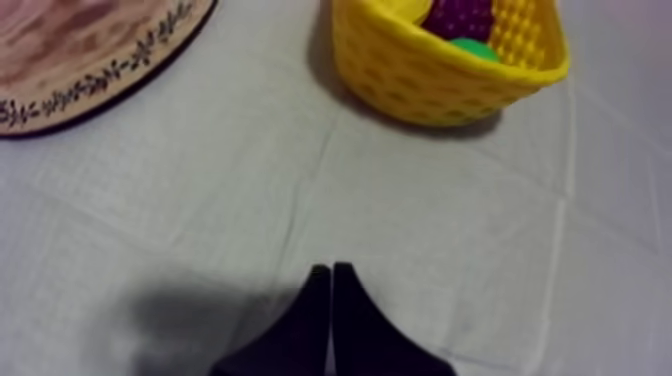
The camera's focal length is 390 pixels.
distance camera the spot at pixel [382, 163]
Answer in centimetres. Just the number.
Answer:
28.2
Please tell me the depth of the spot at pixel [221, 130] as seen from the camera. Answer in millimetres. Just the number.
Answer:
257
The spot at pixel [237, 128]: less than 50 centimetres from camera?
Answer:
yes
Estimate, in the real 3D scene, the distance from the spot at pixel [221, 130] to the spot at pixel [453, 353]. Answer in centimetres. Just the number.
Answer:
22.5
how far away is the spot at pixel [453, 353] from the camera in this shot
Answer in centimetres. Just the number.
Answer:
24.8
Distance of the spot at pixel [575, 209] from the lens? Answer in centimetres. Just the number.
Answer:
32.4
